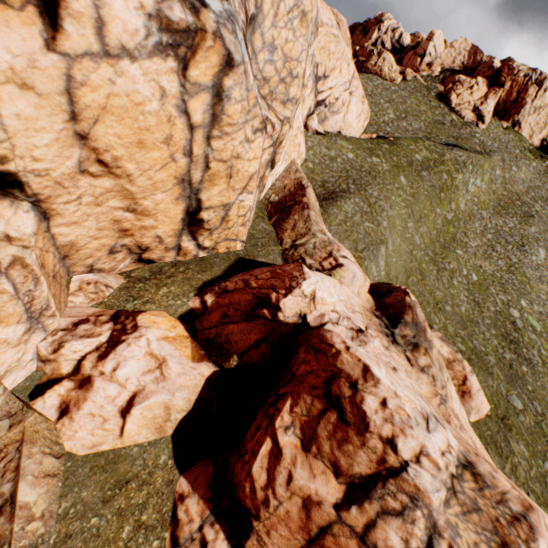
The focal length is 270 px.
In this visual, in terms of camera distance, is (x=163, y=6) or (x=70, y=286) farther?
(x=70, y=286)

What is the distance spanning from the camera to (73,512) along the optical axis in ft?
29.1

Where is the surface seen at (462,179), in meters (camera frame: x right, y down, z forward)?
(26.89, -13.48, 39.03)

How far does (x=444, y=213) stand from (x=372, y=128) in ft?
71.2

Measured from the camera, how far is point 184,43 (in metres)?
8.73

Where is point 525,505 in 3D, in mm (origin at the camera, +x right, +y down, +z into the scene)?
(9079, 8367, 9898)

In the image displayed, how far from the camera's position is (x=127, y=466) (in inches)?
401

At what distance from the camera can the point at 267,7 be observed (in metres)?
11.3

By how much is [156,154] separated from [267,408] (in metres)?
11.0

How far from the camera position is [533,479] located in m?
18.5

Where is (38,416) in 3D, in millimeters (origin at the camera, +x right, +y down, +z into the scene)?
(-8145, 4923, 9461)

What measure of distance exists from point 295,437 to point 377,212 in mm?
22131

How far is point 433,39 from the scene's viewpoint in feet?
210

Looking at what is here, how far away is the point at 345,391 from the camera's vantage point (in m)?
10.5

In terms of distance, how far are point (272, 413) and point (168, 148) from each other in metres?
11.2

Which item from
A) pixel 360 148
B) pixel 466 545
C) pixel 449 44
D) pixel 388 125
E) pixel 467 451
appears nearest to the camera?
pixel 466 545

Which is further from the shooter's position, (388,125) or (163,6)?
(388,125)

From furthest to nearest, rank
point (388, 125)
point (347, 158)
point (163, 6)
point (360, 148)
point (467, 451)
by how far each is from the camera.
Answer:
point (388, 125), point (360, 148), point (347, 158), point (467, 451), point (163, 6)

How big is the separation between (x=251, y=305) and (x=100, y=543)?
33.0 ft

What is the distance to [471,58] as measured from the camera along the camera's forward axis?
217 ft

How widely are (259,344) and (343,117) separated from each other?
31.5m

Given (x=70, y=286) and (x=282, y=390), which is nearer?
(x=282, y=390)

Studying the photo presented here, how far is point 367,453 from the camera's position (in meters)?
9.75
